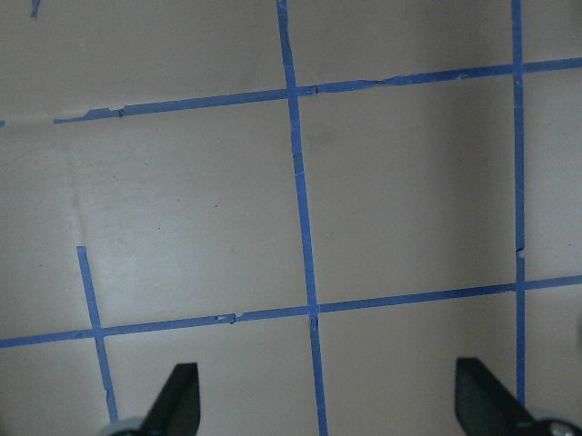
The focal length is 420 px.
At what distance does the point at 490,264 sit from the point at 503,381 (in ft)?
0.489

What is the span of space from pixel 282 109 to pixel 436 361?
1.124ft

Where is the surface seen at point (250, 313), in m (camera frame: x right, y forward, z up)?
(-0.053, 0.482, -0.113)

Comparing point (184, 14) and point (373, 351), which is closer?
point (184, 14)

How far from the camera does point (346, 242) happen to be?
1.544 feet

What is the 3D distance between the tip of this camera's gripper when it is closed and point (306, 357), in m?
0.350

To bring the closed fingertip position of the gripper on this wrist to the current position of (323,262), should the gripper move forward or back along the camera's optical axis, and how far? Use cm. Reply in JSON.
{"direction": "forward", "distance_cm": 31.4}

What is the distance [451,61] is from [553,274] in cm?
27.0

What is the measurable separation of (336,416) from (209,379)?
160 mm

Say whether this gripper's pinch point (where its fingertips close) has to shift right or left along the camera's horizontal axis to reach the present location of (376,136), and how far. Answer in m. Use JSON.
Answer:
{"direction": "right", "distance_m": 0.075}

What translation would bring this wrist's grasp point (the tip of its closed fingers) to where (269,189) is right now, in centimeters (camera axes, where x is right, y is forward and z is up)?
(-4.0, 29.8, 8.8)

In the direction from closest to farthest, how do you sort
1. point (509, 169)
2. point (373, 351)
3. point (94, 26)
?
1. point (94, 26)
2. point (509, 169)
3. point (373, 351)

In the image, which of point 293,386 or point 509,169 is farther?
point 293,386

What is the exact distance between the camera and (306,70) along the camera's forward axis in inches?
17.22

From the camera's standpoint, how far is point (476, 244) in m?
0.475

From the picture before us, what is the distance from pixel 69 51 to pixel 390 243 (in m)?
0.395

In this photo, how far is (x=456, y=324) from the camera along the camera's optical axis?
49.1cm

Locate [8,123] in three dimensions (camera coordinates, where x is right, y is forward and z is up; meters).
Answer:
(-0.302, 0.438, 0.096)

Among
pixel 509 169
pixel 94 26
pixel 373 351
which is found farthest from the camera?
pixel 373 351

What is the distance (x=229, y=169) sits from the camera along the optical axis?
0.453m

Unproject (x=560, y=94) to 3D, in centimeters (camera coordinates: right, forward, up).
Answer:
(28.3, 44.9, 13.0)

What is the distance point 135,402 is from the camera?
0.498 m

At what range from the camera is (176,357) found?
0.489m

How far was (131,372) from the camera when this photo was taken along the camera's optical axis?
1.609ft

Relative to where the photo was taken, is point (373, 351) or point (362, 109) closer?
point (362, 109)

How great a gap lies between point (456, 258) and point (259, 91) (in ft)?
0.940

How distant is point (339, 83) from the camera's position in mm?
440
